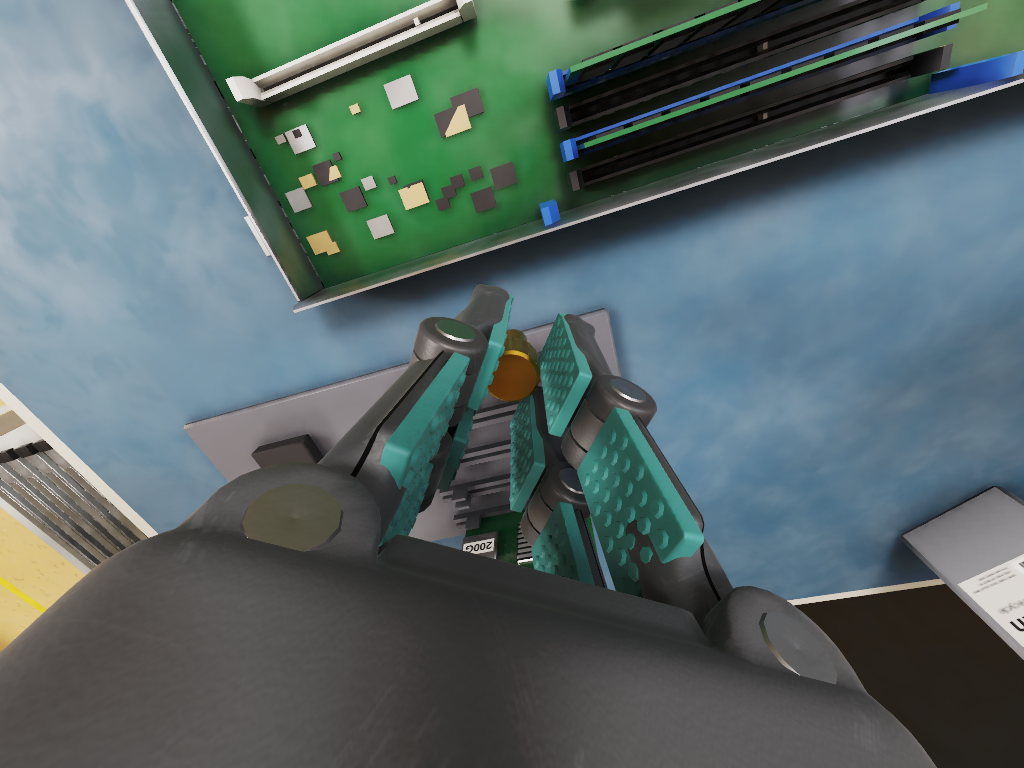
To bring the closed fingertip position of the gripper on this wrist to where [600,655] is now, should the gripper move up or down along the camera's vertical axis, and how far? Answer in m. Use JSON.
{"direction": "down", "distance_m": 0.022}

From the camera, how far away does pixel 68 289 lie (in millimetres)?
225

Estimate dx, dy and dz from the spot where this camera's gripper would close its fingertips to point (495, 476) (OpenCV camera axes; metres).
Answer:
(-0.011, 0.064, 0.147)

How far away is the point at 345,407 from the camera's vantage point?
0.252m

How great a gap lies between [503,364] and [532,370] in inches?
0.40

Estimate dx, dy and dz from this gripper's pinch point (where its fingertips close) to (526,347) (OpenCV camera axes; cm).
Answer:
(0.6, -1.4, 0.8)

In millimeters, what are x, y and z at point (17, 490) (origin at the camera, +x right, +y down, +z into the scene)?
(-1450, 312, 1145)

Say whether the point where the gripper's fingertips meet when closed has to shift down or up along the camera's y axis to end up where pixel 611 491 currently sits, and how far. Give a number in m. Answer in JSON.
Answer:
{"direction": "down", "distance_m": 0.020}

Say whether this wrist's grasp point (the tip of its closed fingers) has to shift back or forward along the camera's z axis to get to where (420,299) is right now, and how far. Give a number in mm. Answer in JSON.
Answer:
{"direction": "forward", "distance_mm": 93}

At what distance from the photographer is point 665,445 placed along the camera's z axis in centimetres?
26.6

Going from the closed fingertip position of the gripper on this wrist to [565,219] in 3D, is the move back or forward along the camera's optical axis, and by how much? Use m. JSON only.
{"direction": "forward", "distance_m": 0.040}

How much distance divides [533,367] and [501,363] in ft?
0.036

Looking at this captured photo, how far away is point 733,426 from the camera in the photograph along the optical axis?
25.7 cm

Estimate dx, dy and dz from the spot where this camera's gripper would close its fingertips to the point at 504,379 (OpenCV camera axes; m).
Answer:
(-0.002, -0.003, 0.006)

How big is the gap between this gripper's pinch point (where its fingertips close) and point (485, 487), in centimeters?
16.7

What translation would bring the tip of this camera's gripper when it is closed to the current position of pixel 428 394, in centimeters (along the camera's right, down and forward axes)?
(-1.3, 0.1, -6.6)

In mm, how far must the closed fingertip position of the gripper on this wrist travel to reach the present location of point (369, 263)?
125

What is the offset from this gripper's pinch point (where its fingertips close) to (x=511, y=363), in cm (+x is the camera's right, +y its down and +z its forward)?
(0.0, -0.8, 0.3)

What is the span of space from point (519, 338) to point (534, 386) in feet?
0.062

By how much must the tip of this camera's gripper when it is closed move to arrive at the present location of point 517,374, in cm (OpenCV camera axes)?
(0.2, -0.4, 0.5)
